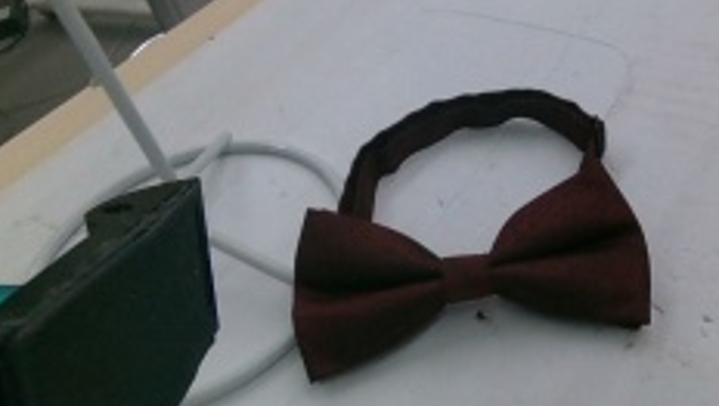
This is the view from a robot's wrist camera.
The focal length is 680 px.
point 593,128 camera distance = 26 centimetres
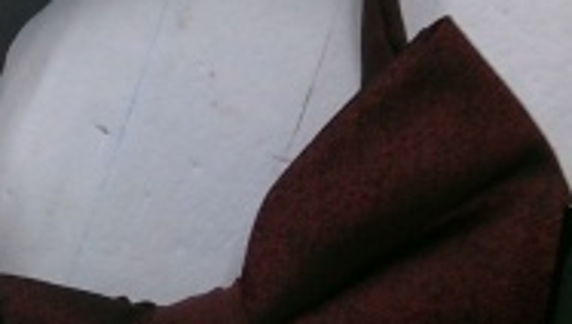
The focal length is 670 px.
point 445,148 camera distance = 10 centimetres
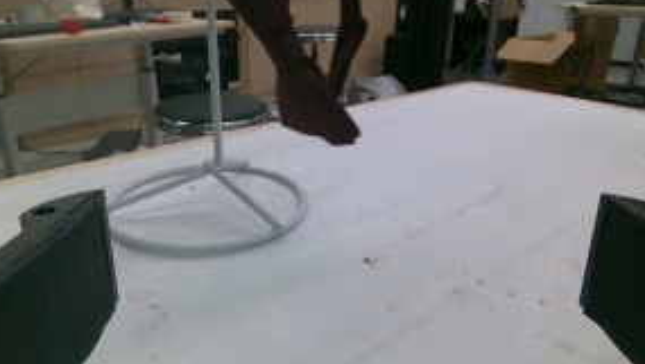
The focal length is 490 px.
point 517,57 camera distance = 220 centimetres
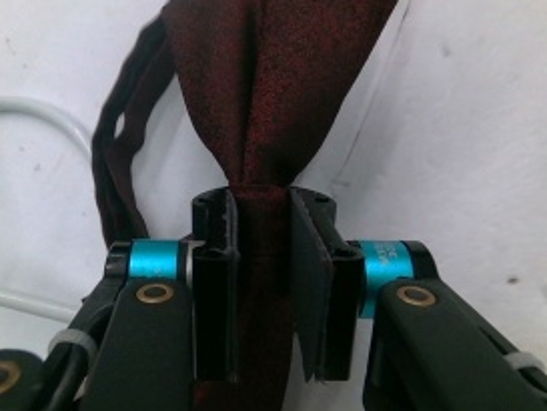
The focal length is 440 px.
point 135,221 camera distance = 13 centimetres
